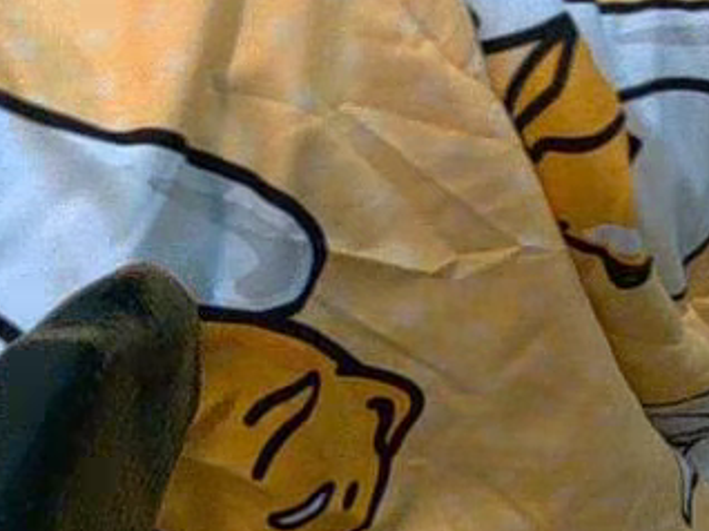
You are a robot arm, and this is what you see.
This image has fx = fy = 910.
> I need to know which of the surface at (654,344) and the surface at (137,456) is farther from the camera. Reply in plain English.
Between the surface at (654,344) and the surface at (137,456), the object deeper in the scene is the surface at (654,344).
> How much distance separates the camera from the surface at (232,99)? Reply in plain English.
In camera coordinates, the surface at (232,99) has a depth of 0.318 metres.
> Tell me the distance between the camera and the surface at (317,433). Reply in plain English.
The range from the camera to the surface at (317,433) is 0.364 metres.
> Depth estimate for the surface at (199,512), please. Reply in plain English.
The camera's distance to the surface at (199,512) comes out to 0.365 metres.
> Give me the depth of the surface at (279,201). Reply in plain English.
From where the picture was taken, the surface at (279,201) is about 0.328 metres away.
